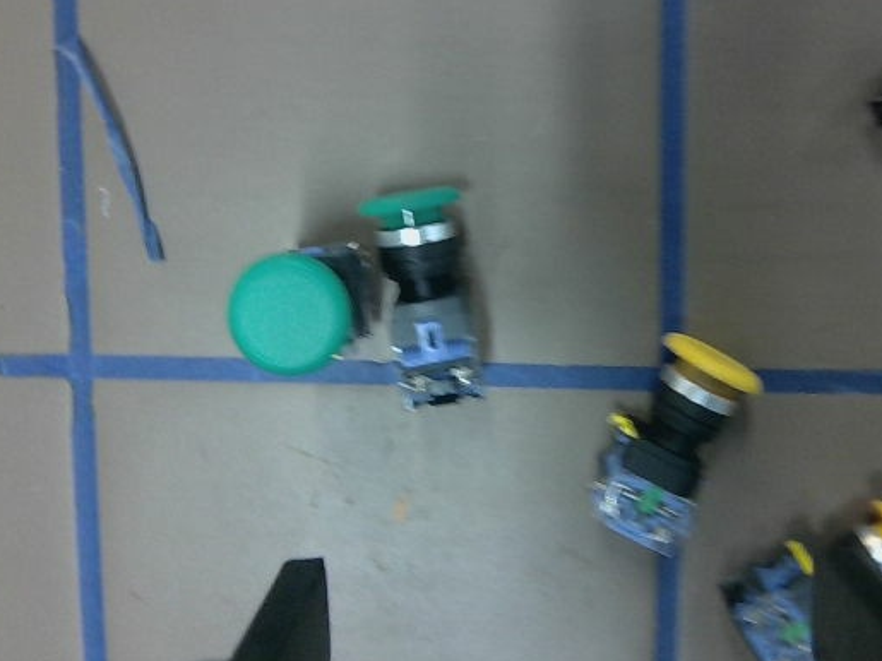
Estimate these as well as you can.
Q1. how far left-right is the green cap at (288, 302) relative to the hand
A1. The side offset from the fingertips to the green cap at (288, 302) works out to 7.9 cm left.

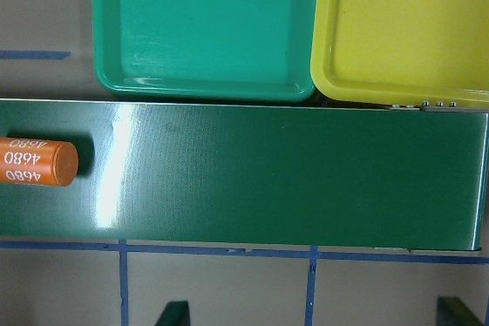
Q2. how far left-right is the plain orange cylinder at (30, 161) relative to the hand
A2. The side offset from the fingertips to the plain orange cylinder at (30, 161) works out to 26.0 cm left.

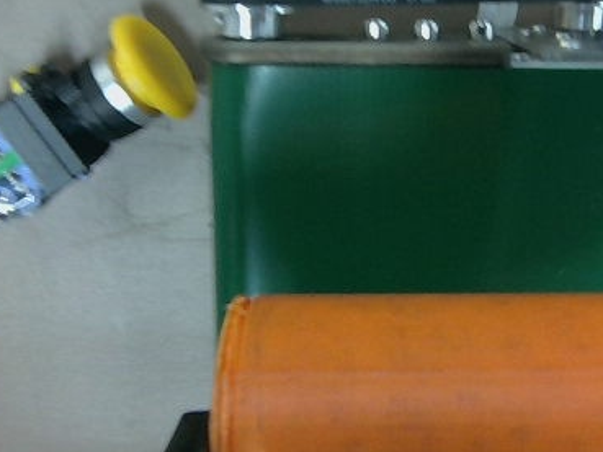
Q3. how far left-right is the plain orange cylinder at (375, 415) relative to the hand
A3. The side offset from the fingertips to the plain orange cylinder at (375, 415) works out to 1.2 cm left.

